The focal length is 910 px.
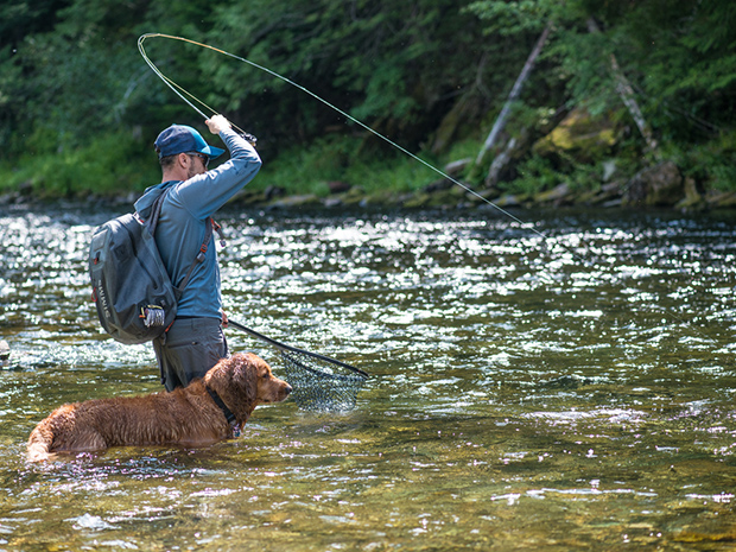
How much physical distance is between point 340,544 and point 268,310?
7.25 metres

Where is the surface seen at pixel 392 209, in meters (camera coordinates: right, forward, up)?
(0.75, 28.09, 2.06)

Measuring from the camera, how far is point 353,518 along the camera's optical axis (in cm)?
436

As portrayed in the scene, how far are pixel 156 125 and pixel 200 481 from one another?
3931 cm

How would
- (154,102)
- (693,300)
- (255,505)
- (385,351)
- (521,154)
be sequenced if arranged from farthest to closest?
(154,102) > (521,154) > (693,300) > (385,351) > (255,505)

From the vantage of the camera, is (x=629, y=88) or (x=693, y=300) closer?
(x=693, y=300)

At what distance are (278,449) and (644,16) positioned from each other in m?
21.2

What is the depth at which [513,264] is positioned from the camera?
1473 cm

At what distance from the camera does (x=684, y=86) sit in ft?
76.1

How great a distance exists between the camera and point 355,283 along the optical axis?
13289 mm

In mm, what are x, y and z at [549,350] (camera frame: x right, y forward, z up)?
(1681, 8430, -695)

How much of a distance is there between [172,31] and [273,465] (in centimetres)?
3972

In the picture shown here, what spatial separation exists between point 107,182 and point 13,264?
25668 mm

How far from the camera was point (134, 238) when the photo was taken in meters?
5.25

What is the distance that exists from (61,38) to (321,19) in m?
15.3

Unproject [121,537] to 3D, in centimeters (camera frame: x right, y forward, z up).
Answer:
(-112, 412, -118)

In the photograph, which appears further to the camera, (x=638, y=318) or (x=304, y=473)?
(x=638, y=318)

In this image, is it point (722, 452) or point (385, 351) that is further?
point (385, 351)

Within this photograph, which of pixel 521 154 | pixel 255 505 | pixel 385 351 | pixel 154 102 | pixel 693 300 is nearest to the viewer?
pixel 255 505

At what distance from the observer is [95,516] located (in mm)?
4398

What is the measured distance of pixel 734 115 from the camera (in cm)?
2519

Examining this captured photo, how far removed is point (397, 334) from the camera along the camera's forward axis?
31.1 ft

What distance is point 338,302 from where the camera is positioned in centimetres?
1165
